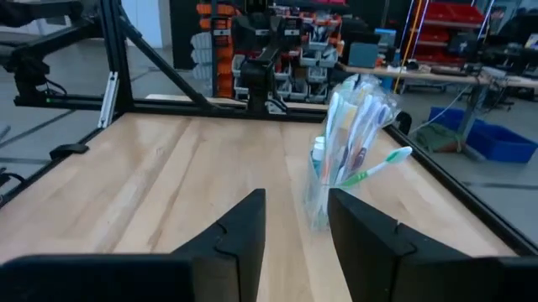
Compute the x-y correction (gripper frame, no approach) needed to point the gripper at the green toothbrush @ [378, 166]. 114 mm right; 70 mm down
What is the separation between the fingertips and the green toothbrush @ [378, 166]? roughly 234 mm
